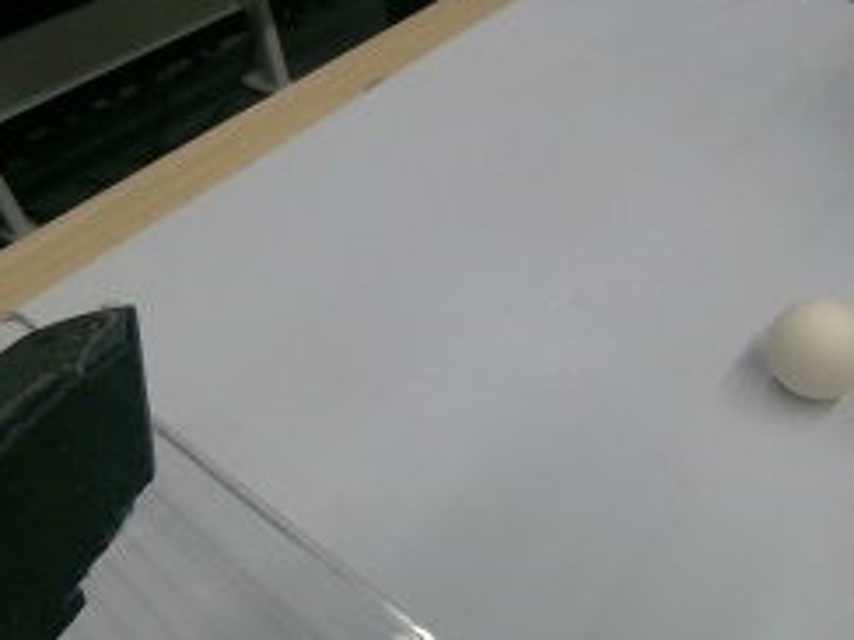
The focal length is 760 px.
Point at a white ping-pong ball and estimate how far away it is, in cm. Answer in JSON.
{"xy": [820, 340], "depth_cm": 28.6}
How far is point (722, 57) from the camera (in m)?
0.54
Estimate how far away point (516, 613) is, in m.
0.26
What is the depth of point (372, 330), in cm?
36.6
